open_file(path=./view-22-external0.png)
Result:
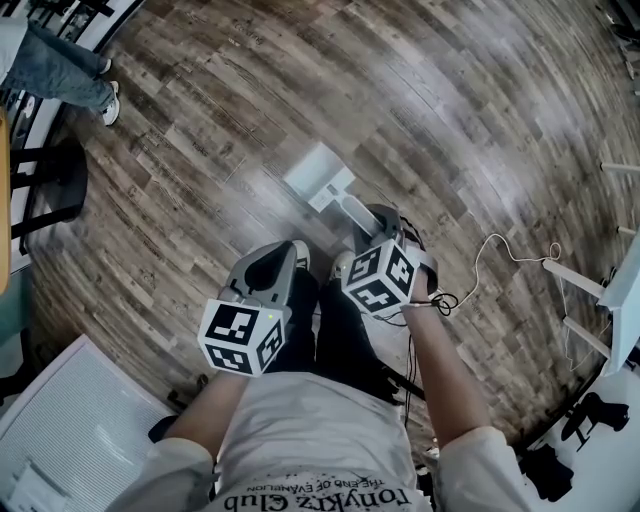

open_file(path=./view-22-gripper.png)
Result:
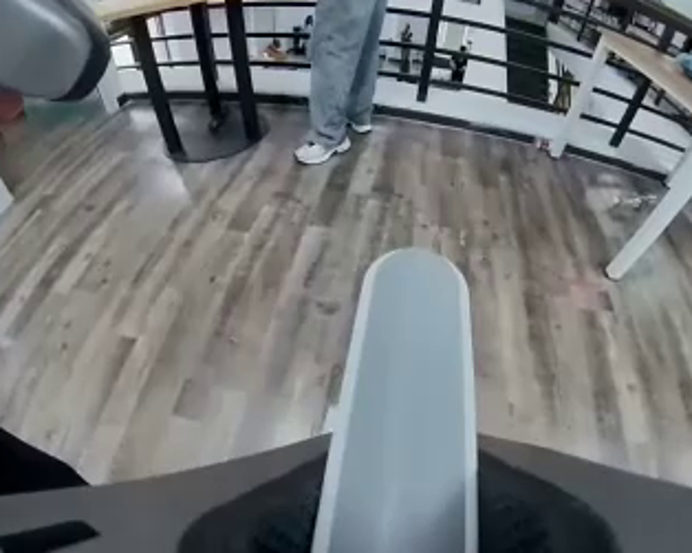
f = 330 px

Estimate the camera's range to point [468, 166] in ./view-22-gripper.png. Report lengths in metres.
1.51 metres
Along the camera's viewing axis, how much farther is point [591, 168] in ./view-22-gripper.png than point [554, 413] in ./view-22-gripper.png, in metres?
0.76 metres
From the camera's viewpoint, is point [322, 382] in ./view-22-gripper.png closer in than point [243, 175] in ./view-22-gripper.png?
Yes
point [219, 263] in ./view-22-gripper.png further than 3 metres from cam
No
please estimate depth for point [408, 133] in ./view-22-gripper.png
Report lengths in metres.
1.68 metres
